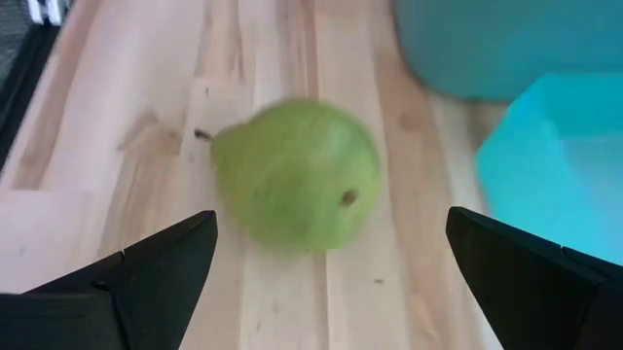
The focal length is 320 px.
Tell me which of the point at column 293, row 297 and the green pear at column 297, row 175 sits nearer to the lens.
The green pear at column 297, row 175
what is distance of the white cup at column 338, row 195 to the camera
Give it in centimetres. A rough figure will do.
Not in this picture
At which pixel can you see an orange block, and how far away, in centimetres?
No orange block in view
